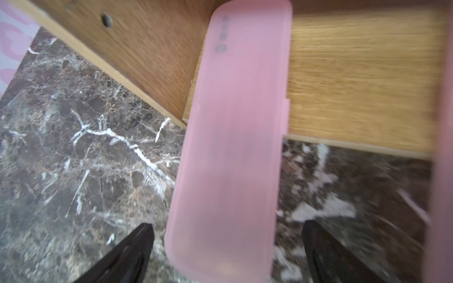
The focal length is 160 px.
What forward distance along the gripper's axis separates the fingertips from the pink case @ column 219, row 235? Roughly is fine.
5 mm.
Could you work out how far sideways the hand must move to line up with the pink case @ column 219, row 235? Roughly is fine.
4 mm to the left.
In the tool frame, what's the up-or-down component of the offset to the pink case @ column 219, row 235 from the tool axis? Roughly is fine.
10 mm down.
